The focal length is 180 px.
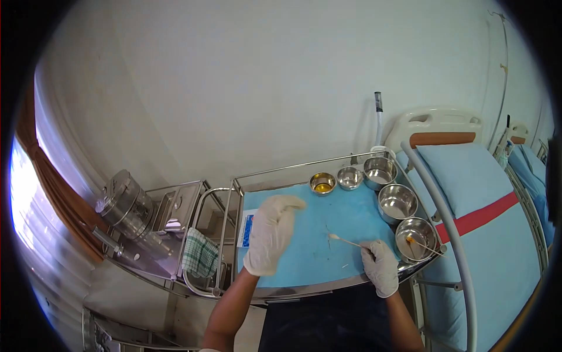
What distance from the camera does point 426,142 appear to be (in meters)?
0.730

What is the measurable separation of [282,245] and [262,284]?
0.202 m

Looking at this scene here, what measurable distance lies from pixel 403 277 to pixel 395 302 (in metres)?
0.331

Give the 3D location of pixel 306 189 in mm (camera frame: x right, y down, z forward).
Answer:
(64, 33, 578)

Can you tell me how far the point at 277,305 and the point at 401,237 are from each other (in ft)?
1.621

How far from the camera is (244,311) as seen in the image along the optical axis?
0.916 feet

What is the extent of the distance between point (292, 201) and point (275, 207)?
3.5 centimetres

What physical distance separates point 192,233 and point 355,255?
491mm

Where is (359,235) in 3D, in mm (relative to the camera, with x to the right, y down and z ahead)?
(191, 149, 427)

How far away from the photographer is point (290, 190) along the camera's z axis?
58.6 centimetres

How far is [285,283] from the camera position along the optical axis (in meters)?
0.384

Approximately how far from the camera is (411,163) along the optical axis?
1.877 feet

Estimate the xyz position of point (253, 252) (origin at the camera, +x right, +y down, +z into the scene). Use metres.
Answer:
(-0.055, 0.123, 0.279)

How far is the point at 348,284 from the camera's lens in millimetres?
365

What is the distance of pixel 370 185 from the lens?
1.725ft

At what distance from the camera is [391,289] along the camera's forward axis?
0.291 m

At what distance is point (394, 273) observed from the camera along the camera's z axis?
1.053 ft
